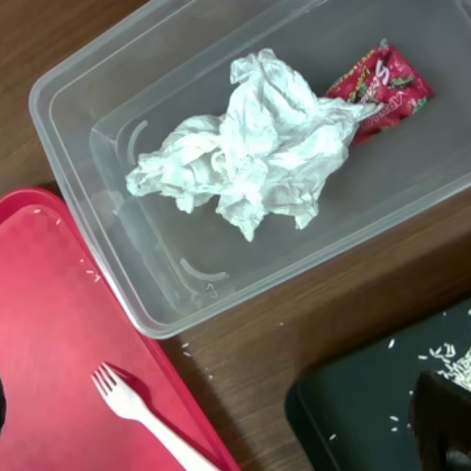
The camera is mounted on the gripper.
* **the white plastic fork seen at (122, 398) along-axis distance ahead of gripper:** 19.5 centimeters
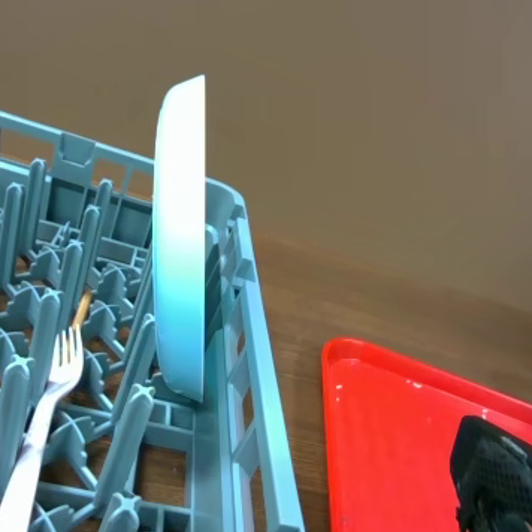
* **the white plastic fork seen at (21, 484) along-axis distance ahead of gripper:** 7.7 centimeters
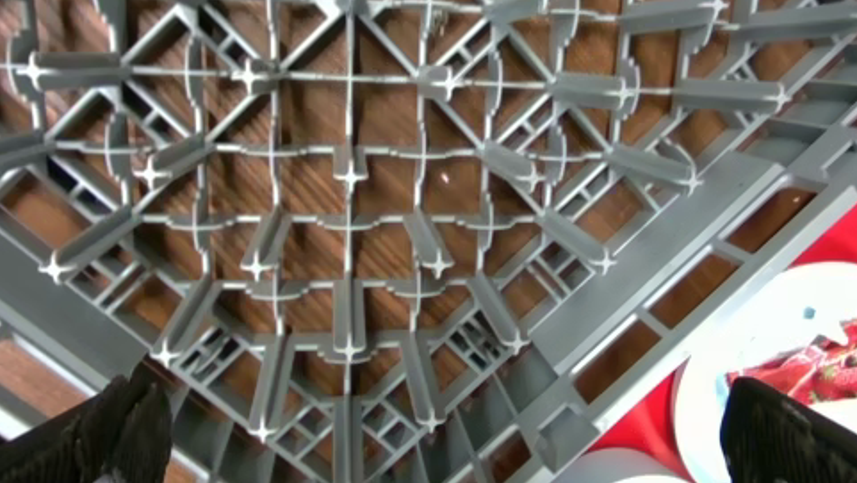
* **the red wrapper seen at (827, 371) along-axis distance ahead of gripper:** 21.2 centimeters
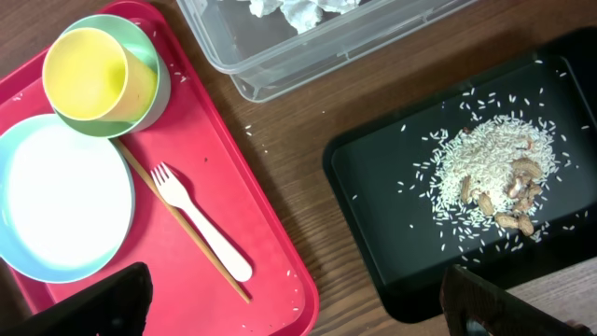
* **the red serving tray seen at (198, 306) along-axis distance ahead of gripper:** 16.4 centimeters
